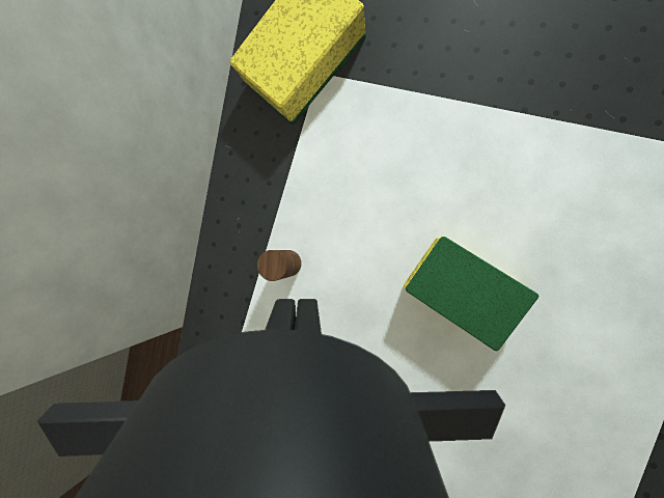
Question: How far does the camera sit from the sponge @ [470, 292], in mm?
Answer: The camera is 220 millimetres from the sponge @ [470, 292].

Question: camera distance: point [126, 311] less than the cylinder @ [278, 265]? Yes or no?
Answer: no

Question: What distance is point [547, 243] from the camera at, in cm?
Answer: 23.6 centimetres.

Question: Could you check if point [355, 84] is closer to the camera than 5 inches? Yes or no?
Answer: no

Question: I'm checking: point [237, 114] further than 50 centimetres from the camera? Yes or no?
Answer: no

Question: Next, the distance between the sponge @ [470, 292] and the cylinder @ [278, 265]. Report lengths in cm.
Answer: I get 16.0 centimetres.

